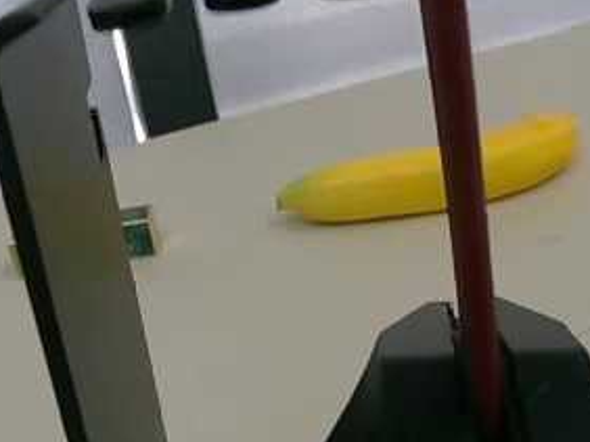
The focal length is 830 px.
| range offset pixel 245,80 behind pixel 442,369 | 68.3 cm. |
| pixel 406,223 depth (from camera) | 43.4 cm. |
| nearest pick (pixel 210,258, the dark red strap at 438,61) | The dark red strap at 438,61. |
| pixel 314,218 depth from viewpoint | 43.4 cm. |
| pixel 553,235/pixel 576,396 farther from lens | Pixel 553,235. |
